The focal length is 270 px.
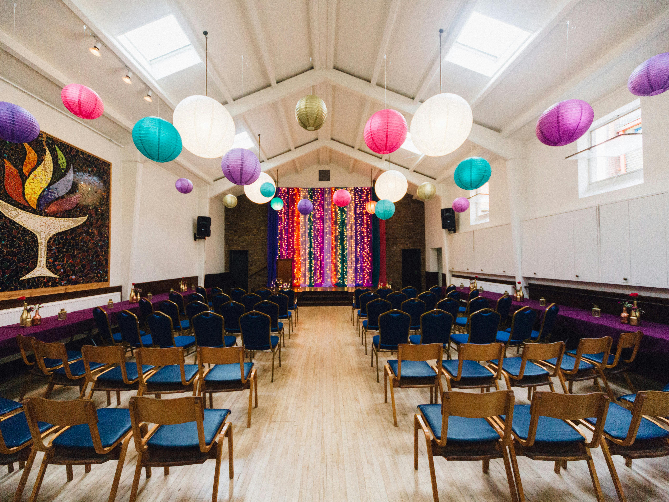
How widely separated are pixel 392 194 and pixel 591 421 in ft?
14.0

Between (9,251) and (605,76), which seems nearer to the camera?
(9,251)

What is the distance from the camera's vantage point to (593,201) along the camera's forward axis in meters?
4.70

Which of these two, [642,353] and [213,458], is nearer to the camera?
[213,458]

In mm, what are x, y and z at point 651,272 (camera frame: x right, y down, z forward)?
(4119, 281, 3748)

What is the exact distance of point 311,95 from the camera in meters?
3.43

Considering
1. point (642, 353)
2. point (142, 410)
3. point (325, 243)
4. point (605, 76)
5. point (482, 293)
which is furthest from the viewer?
point (325, 243)

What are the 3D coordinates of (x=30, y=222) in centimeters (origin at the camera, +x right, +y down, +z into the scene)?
(-444, -41, 376)

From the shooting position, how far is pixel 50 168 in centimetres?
407

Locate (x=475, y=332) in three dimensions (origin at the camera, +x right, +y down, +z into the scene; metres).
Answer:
(1.76, 1.02, 3.52)

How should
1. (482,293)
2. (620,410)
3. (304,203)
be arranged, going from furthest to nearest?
(304,203), (482,293), (620,410)

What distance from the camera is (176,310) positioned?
4.12 m

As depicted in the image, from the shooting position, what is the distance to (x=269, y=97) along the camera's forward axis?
625 cm

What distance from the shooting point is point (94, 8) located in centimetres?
334

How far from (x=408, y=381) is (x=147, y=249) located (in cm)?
672

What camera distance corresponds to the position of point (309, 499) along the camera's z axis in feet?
5.86

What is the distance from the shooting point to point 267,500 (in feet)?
5.80

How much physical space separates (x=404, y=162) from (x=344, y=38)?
501 centimetres

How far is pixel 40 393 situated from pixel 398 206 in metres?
11.2

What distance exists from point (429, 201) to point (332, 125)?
5037 mm

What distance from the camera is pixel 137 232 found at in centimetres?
595

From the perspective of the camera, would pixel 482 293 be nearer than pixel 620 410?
No

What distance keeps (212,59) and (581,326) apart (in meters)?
7.16
